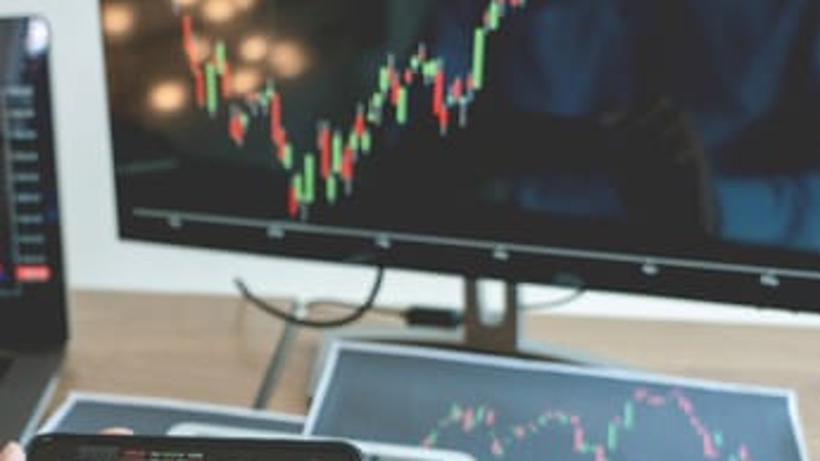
**How far is the monitor stand from me, looking through this camera? Roughly is fine.**
112 centimetres.

**Estimate how far from the lens the document on desk at column 595, row 452 is. Roughly is fine.**
98 centimetres.

**Estimate the distance that separates the document on desk at column 595, row 452 and the monitor stand at column 462, row 336. Roughly is fine.**
17 centimetres.

